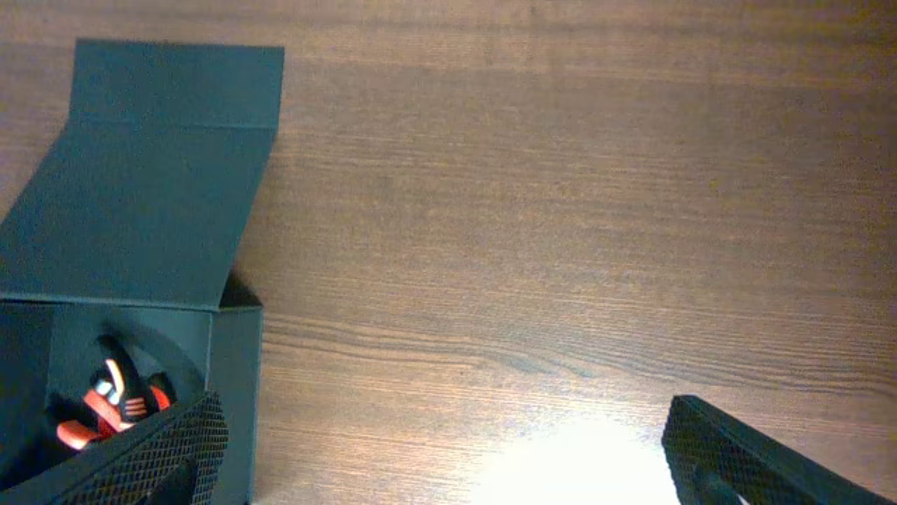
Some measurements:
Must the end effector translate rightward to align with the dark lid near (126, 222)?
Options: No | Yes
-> No
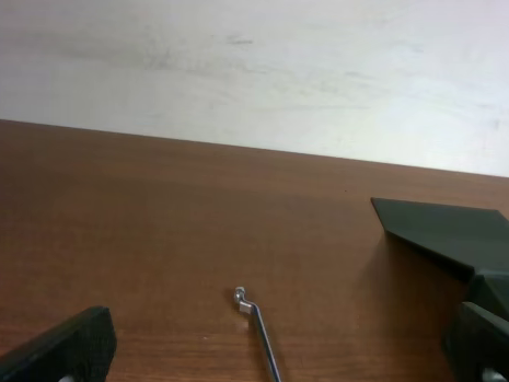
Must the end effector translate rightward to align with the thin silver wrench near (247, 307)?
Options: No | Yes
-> No
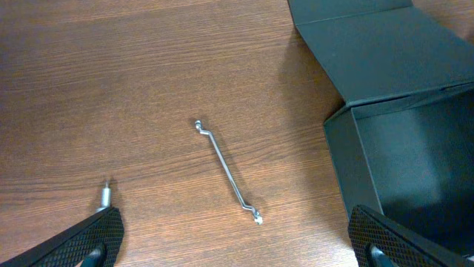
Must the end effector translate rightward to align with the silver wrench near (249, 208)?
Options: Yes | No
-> Yes
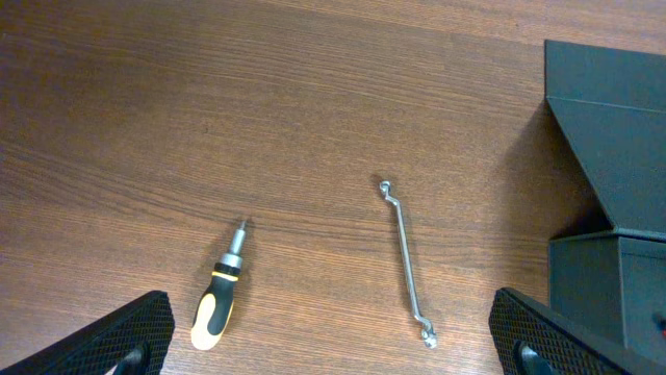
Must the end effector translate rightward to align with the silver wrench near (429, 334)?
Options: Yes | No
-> Yes
